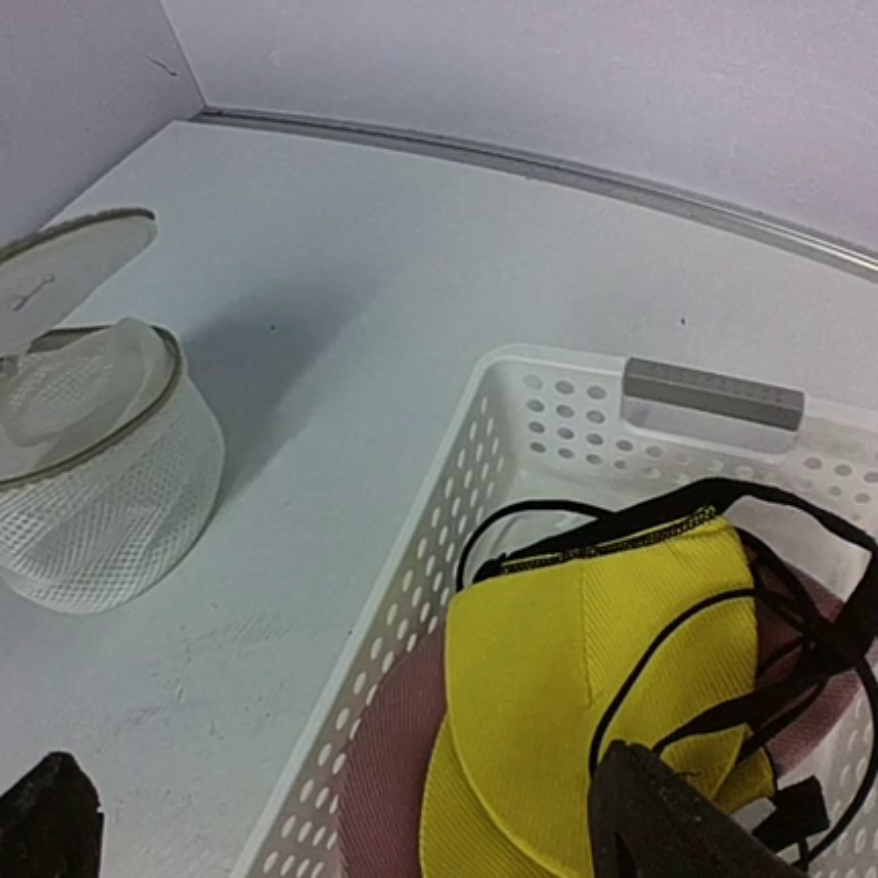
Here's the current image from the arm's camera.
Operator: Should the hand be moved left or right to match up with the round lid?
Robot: left
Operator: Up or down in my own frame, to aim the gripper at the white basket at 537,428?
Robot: down
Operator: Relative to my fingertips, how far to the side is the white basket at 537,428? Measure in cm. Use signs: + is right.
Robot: +9.2
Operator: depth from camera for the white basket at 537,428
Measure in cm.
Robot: 33.0
